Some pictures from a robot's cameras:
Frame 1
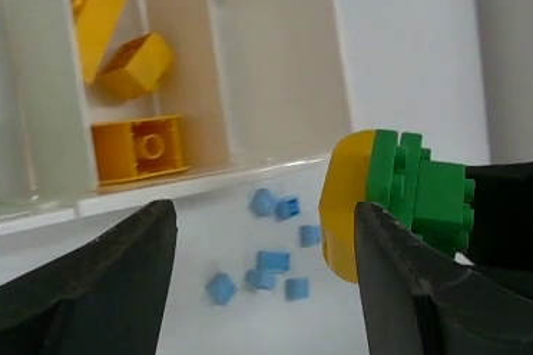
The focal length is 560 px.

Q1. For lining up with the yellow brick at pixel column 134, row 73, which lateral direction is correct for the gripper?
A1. Left.

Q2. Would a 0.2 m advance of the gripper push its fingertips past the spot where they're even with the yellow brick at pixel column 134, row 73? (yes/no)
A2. Yes.

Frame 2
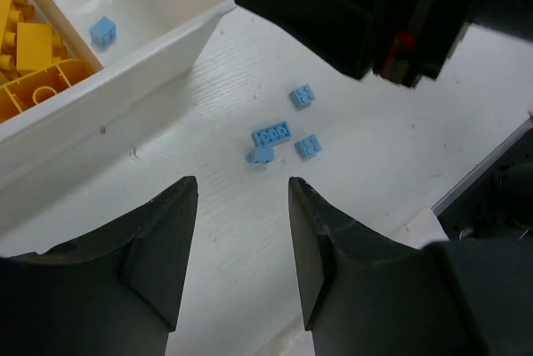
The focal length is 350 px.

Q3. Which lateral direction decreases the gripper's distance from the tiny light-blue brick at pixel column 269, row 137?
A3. Right.

